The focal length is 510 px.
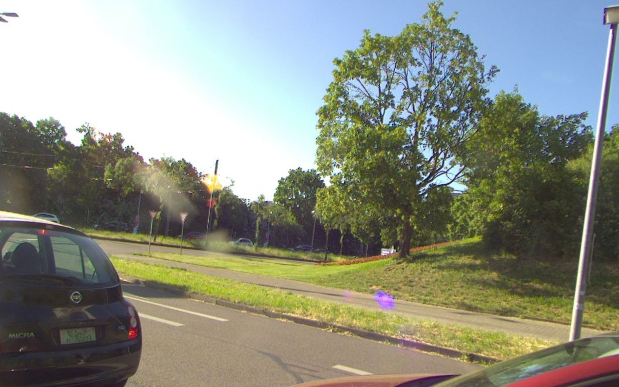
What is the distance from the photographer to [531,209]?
67.3 ft

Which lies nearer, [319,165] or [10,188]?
[319,165]

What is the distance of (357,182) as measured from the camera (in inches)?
844

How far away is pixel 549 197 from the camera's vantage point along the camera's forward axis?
21.1 metres

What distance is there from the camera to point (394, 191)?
66.1 ft

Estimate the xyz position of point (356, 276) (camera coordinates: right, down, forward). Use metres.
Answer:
(2.22, 3.84, 24.05)

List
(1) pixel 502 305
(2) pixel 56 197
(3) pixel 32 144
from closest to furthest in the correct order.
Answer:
(1) pixel 502 305 → (3) pixel 32 144 → (2) pixel 56 197

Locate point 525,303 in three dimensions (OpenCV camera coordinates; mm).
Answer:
(7126, 3527, 16931)

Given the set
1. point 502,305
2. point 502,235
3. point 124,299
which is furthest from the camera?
point 502,235

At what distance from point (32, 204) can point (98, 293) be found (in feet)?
238

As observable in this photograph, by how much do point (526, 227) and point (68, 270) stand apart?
20.9m

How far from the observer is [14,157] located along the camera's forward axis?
6081 centimetres

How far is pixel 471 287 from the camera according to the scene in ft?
62.5

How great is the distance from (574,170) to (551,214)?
407 centimetres

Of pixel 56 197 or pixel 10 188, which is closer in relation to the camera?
pixel 10 188

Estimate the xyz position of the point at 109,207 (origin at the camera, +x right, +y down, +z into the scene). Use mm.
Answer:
(-29310, 1878, 72726)

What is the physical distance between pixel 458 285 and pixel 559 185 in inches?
220

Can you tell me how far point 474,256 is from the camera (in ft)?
73.8

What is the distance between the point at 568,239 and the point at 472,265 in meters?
3.59

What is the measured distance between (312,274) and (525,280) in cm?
1095

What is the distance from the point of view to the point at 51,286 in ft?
11.7

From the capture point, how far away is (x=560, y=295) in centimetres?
1724

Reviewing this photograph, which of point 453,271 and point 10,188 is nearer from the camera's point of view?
point 453,271
